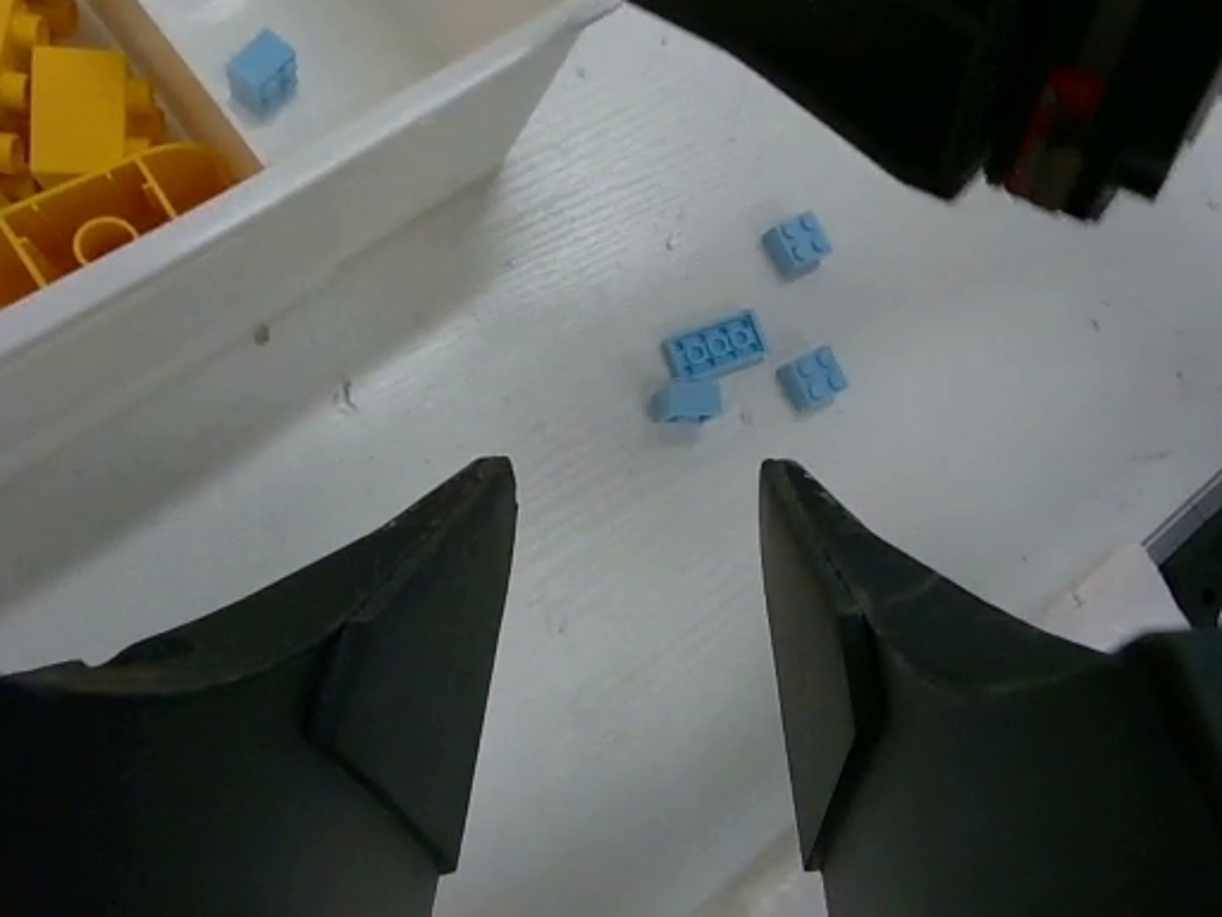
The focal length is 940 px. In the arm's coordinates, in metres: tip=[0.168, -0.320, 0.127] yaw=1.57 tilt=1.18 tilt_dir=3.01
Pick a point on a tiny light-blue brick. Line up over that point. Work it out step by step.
Tiny light-blue brick: at (710, 352)
Where the gripper would land: (527, 549)
Gap right in the image ≈ 0.054 m
Gap up in the image ≈ 0.061 m
Image right, in the arm's axes = (cos(yaw), sin(yaw)) = (cos(1.57), sin(1.57)) = (0.001, 1.000)
Image up, in the arm's axes = (-sin(yaw), cos(yaw)) = (-1.000, 0.001)
Move = gap right × image right + gap up × image up = 0.054 × (0.001, 1.000) + 0.061 × (-1.000, 0.001) = (-0.061, 0.054) m
Goal = tip + move = (0.168, -0.320) + (-0.061, 0.054) = (0.107, -0.266) m
Distance to move = √((-0.061)² + 0.054²) = 0.081 m
Lined up to begin with (within 0.02 m)? 0.081 ≥ 0.02, so no
